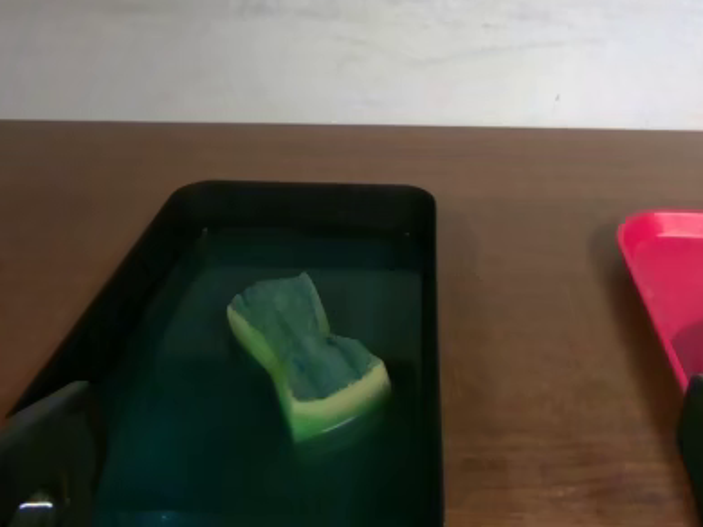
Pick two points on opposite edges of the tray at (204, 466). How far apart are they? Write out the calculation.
Actual span ≈ 20.2 cm
Edges: (56, 353), (437, 353)
Span in pixels = 437 − 56 = 381 px
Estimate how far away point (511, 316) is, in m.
0.368
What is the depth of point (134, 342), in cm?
34.6
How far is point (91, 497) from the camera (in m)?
0.091
